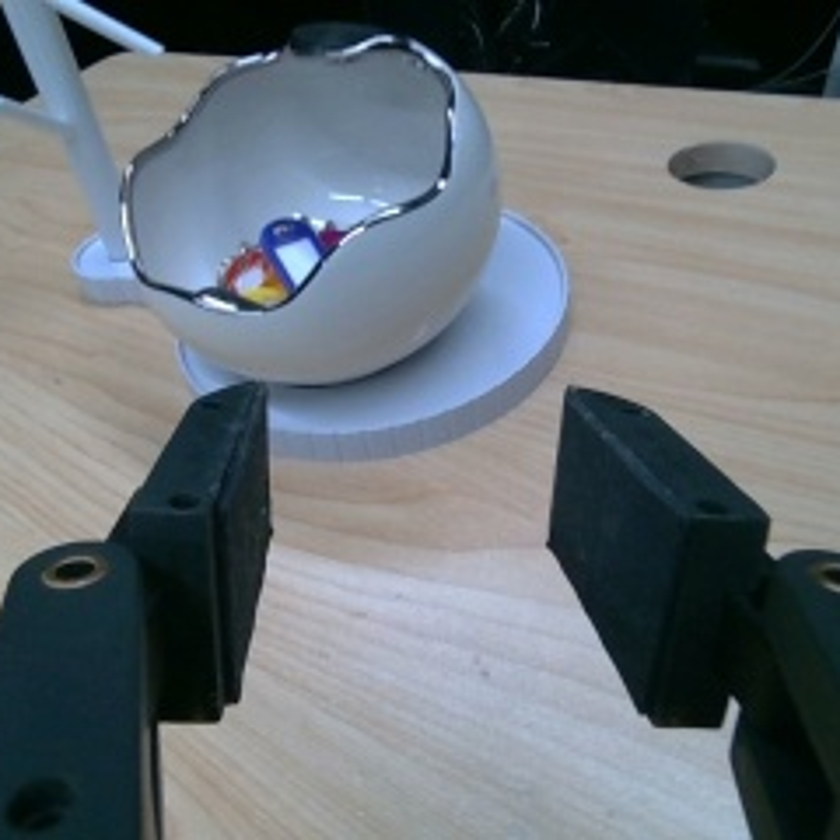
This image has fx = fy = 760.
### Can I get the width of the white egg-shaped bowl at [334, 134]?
Something like 13.2 centimetres.

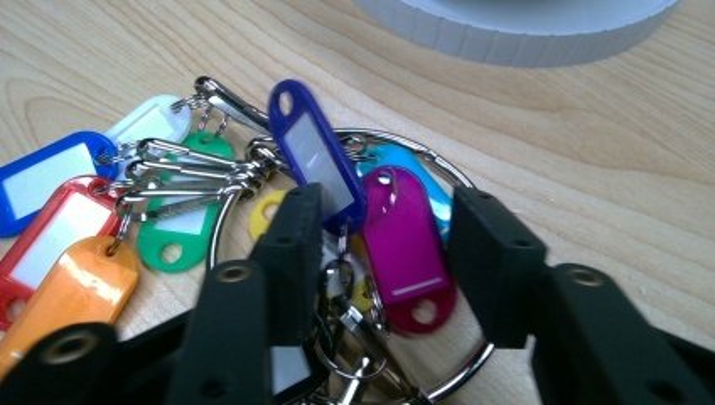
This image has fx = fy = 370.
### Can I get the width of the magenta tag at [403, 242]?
Something like 2.0 centimetres.

